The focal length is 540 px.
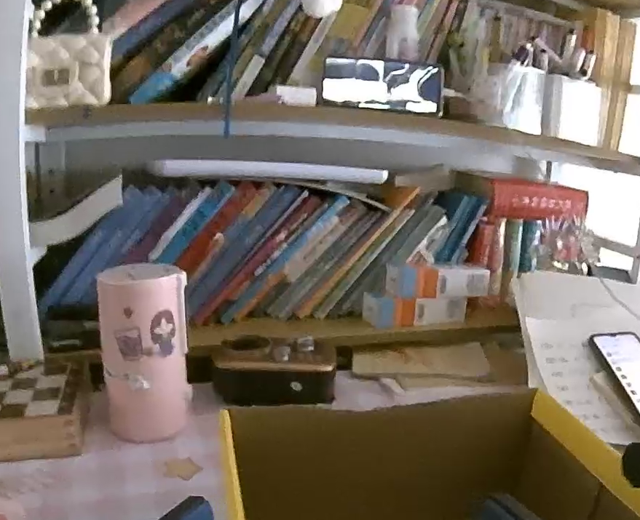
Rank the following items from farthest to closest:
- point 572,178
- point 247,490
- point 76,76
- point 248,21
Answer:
point 572,178
point 248,21
point 76,76
point 247,490

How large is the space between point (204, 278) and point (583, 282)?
0.53m

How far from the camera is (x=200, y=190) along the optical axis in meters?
0.69

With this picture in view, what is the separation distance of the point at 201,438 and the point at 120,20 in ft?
1.63

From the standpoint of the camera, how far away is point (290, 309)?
0.76 metres

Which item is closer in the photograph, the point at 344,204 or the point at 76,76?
the point at 76,76

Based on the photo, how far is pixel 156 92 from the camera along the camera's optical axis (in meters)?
0.63

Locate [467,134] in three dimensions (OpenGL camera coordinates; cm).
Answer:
(19.4, 17.5, -71.0)

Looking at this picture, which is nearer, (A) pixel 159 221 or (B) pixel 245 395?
(B) pixel 245 395

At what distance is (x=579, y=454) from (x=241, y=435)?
9.02 inches

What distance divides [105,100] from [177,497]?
0.43m

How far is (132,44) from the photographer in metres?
0.61

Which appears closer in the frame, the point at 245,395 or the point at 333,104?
the point at 245,395

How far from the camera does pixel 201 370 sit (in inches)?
24.84

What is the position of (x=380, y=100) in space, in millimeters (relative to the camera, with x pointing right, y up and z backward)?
(74, 207, -678)

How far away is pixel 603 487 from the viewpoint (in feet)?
0.96

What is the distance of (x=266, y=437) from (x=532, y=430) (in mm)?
203

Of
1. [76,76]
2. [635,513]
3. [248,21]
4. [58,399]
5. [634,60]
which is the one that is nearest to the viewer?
[635,513]

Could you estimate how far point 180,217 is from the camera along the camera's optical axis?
2.258ft

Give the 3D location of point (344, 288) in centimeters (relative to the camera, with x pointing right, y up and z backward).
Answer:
(3.5, -4.0, -77.3)

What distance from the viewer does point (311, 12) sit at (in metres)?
0.58

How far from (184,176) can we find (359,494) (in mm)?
441

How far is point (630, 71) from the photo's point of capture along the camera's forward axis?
0.82m
